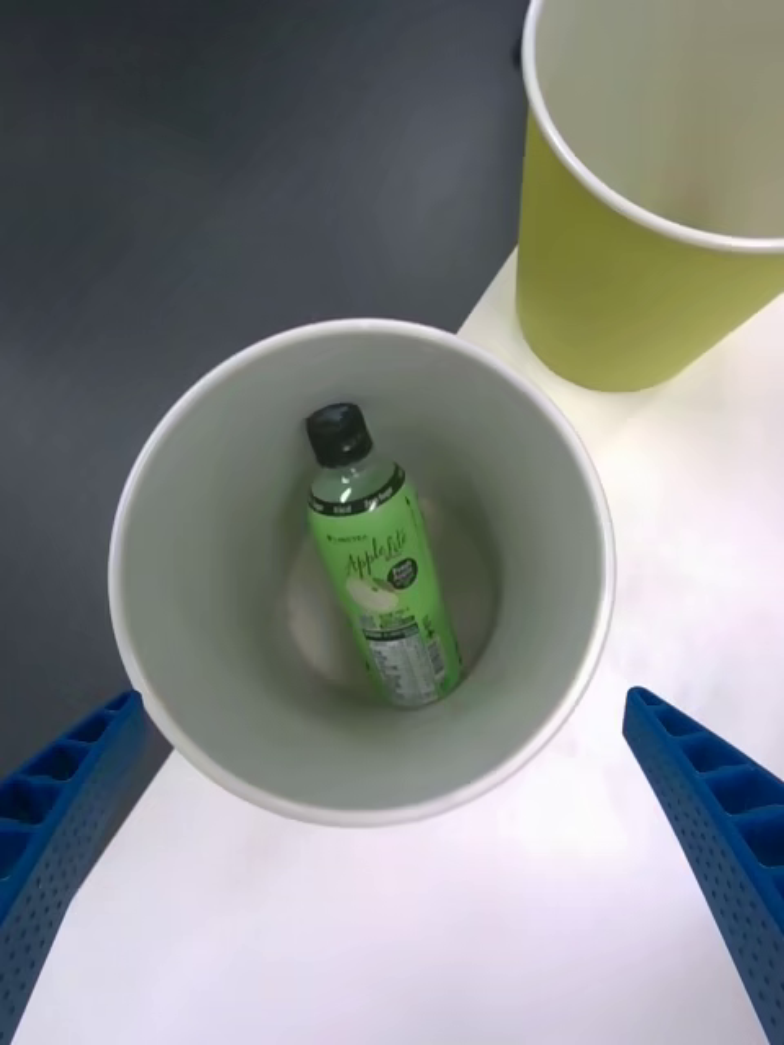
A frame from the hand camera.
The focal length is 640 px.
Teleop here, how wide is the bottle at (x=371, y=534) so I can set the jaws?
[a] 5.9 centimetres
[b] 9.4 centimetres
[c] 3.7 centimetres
[a] 5.9 centimetres
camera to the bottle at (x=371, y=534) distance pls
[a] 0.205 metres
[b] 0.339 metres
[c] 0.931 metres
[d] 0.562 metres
[b] 0.339 metres
